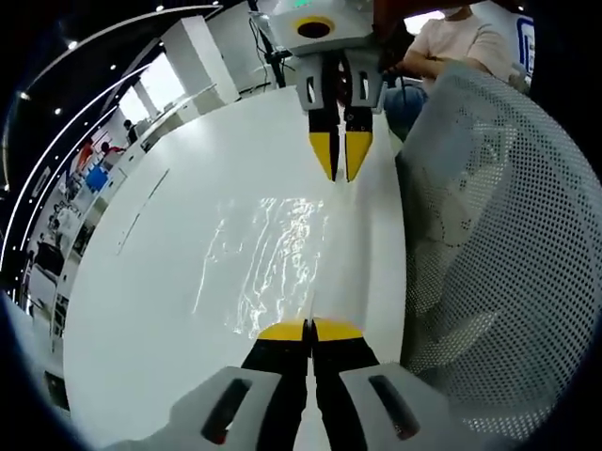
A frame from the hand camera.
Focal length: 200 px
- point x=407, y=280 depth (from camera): 6.6 inches
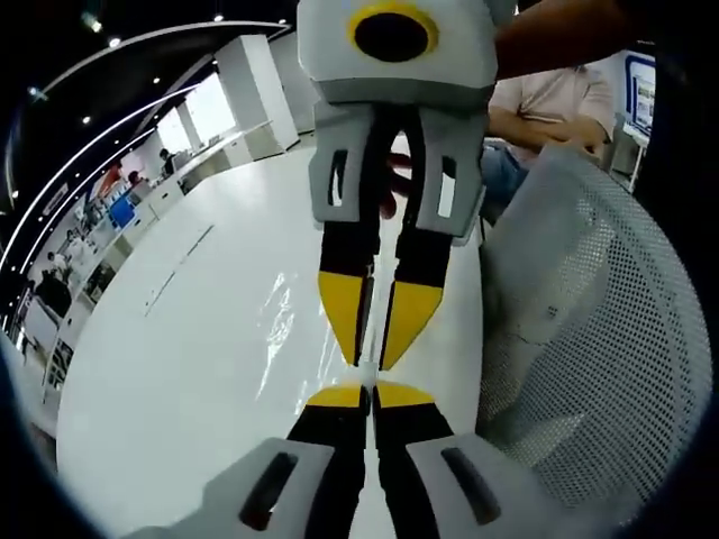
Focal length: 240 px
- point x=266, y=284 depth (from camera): 12.3 inches
